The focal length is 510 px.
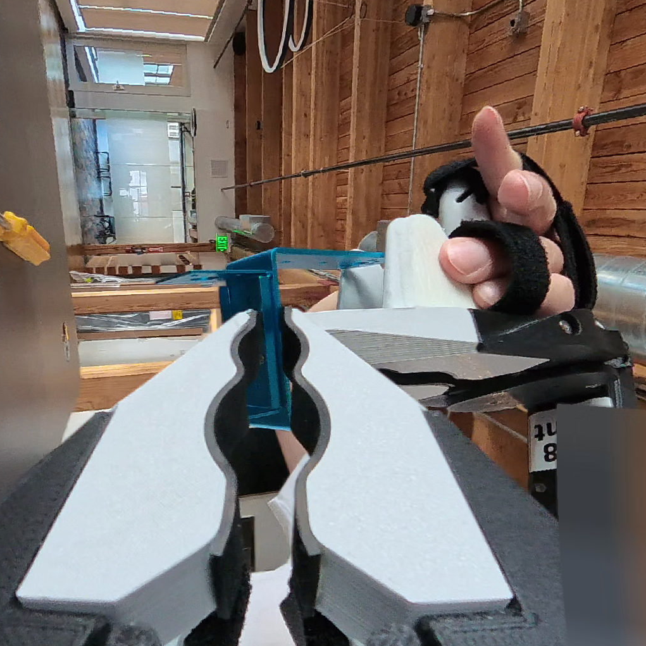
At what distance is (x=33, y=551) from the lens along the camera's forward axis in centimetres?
6.5

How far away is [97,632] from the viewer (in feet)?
0.185

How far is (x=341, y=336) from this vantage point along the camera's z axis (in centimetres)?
15.9

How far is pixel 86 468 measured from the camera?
7.9cm

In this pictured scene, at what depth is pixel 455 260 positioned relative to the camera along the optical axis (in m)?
0.186

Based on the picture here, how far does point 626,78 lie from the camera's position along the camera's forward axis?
8.906ft

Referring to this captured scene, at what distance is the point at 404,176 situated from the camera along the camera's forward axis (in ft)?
15.547

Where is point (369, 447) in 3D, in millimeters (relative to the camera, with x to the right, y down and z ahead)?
(7, 22, 87)

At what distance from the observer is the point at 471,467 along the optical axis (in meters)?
0.084

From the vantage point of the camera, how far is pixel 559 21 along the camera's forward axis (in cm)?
269.2
